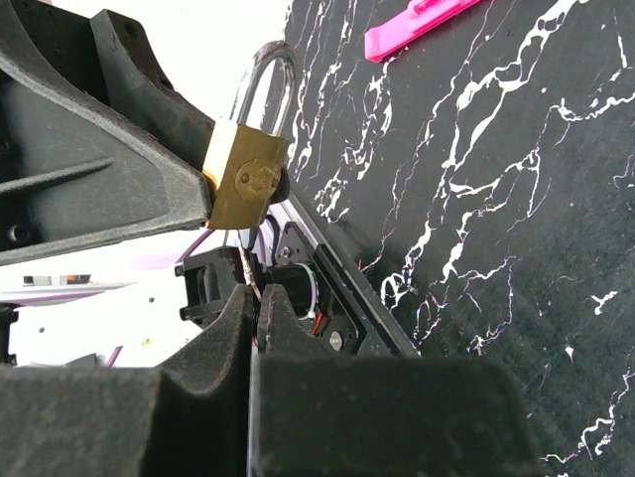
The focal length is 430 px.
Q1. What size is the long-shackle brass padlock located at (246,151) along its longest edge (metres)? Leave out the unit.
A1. 0.056

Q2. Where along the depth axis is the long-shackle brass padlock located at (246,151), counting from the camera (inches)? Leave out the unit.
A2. 4.9

